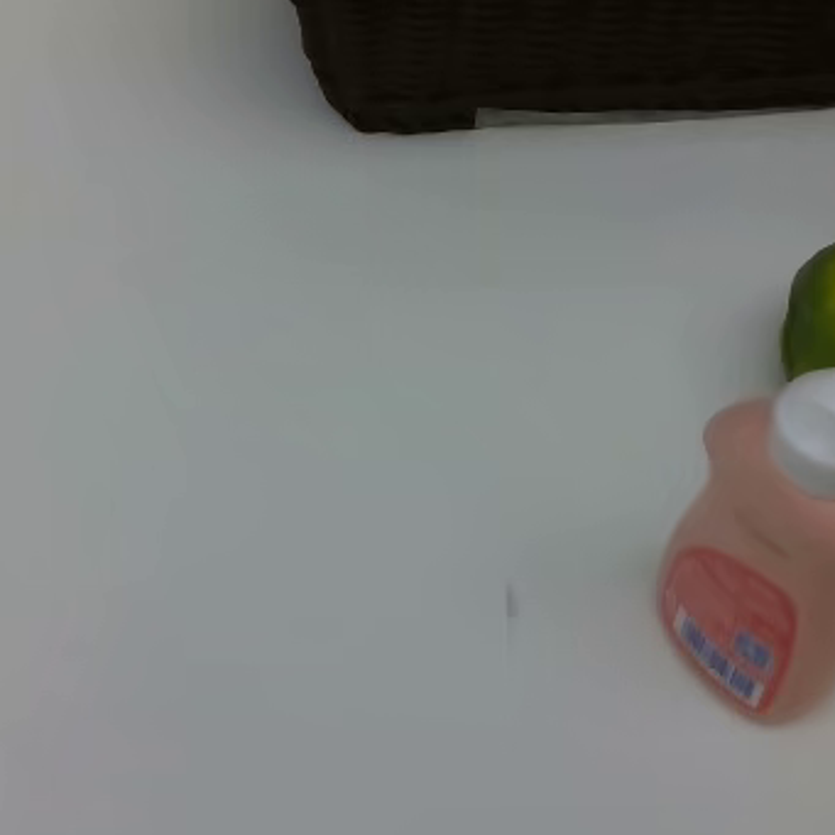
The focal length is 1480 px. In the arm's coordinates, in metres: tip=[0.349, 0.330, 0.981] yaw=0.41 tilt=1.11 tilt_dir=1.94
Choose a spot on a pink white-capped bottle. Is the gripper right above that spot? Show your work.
Pink white-capped bottle: pixel (782, 571)
Spot straight below the gripper: below the picture
Error right in the picture ≈ 0.108 m
Error up in the picture ≈ 0.140 m
Picture right, in the arm's axes = (cos(yaw), sin(yaw)) = (cos(0.41), sin(0.41)) = (0.917, 0.399)
Picture up, in the arm's axes = (-sin(yaw), cos(yaw)) = (-0.399, 0.917)
Move = error right * picture right + error up * picture up = 0.108 * (0.917, 0.399) + 0.140 * (-0.399, 0.917) = (0.043, 0.171) m
Target = tip + move = (0.349, 0.330) + (0.043, 0.171) = (0.392, 0.501) m
Distance to move = sqrt(0.043^2 + 0.171^2) = 0.176 m
Lined up (within 0.02 m)? 0.176 >= 0.02, so no
